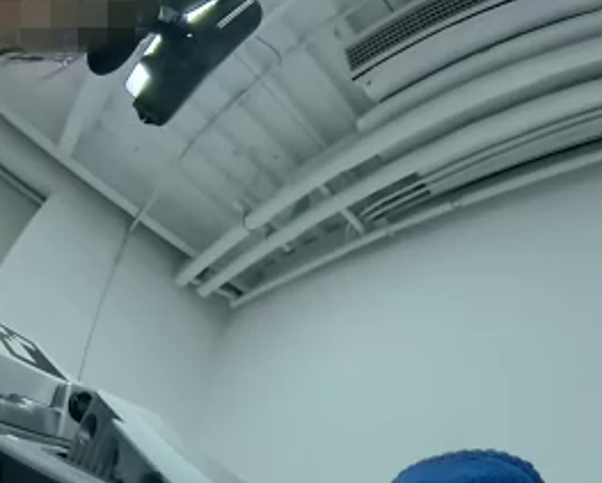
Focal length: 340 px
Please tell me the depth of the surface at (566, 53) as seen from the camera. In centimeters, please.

102.1 cm

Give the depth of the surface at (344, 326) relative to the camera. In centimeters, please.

172.5 cm

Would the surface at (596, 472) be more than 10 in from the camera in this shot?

yes

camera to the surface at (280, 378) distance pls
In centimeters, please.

187.3 cm

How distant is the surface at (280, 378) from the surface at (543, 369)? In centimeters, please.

141.3 cm

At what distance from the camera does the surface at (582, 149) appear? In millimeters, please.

1244 mm

